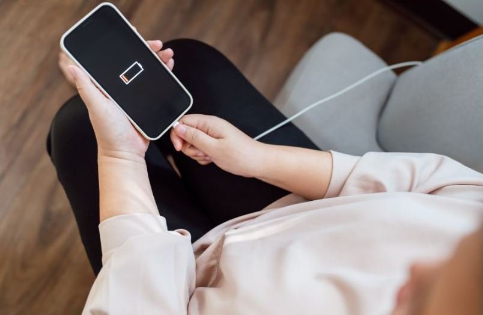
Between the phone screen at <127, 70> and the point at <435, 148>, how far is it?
0.368 m
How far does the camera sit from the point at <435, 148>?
0.672 m
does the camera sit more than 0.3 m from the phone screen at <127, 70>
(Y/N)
Y
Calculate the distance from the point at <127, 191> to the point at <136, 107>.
0.094 m
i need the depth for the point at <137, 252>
0.538 m
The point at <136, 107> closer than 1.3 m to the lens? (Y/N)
Y
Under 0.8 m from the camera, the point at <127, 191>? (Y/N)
Y
